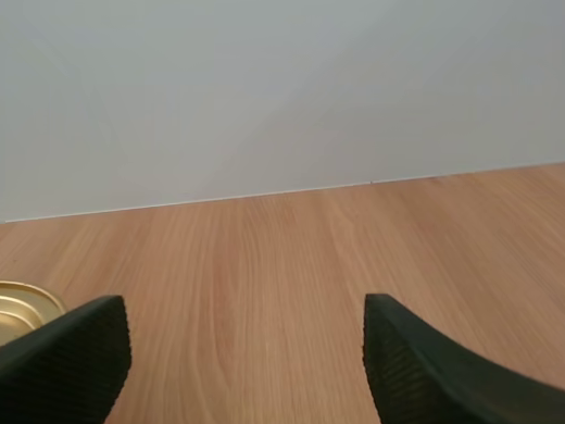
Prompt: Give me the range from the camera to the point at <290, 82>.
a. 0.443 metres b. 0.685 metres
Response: a.

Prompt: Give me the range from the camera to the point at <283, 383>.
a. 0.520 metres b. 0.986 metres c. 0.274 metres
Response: c.

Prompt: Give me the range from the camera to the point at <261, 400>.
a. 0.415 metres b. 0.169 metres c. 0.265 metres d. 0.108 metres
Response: c.

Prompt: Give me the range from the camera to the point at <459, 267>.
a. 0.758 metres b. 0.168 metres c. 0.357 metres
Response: c.

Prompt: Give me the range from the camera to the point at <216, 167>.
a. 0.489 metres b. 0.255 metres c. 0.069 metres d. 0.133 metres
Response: a.

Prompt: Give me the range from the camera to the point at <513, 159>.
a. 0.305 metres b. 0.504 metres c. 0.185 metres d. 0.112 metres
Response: b.

